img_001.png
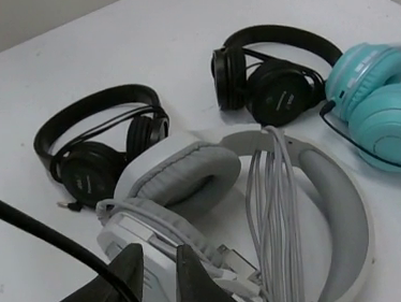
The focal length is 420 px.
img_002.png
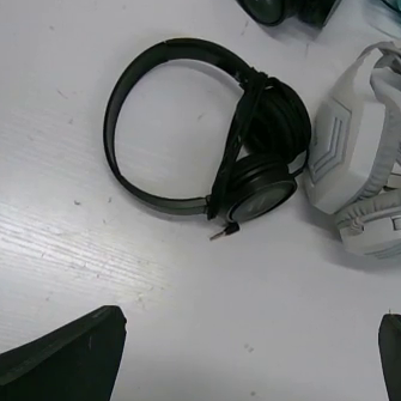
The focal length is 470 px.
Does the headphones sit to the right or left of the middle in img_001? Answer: Left.
